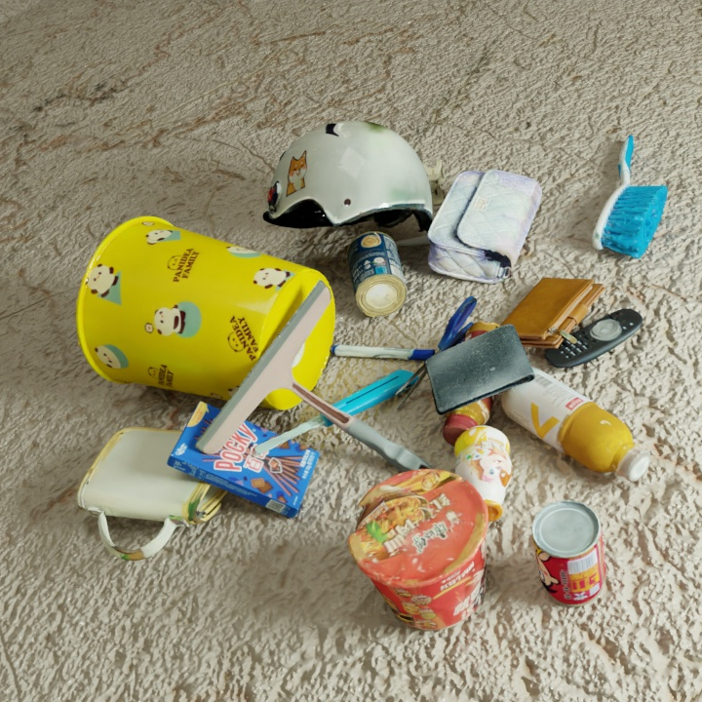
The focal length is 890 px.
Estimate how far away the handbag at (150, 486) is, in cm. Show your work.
Edges: (77, 497), (181, 431)
Actual span across the view ≈ 14.4 cm
Span in the image = √((181 - 77)² + (497 - 431)²) = 123 px
Depth = focal length × actual span / span in the image = 890 × 14.4 / 123 = 104.2 cm
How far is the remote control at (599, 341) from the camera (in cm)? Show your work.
Edges: (548, 362), (640, 314)
Actual span across the view ≈ 13.2 cm
Span in the image = √((640 - 548)² + (362 - 314)²) = 104 px
Depth = focal length × actual span / span in the image = 890 × 13.2 / 104 = 113.0 cm
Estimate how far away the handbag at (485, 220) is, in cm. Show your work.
Edges: (503, 170), (459, 279)
Actual span across the view ≈ 17.2 cm
Span in the image = √((503 - 459)² + (279 - 170)²) = 118 px
Depth = focal length × actual span / span in the image = 890 × 17.2 / 118 = 129.7 cm
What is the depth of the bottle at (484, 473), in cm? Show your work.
Edges: (487, 425), (490, 521)
Actual span across the view ≈ 10.6 cm
Span in the image = √((490 - 487)² + (521 - 425)²) = 96 px
Depth = focal length × actual span / span in the image = 890 × 10.6 / 96 = 98.3 cm
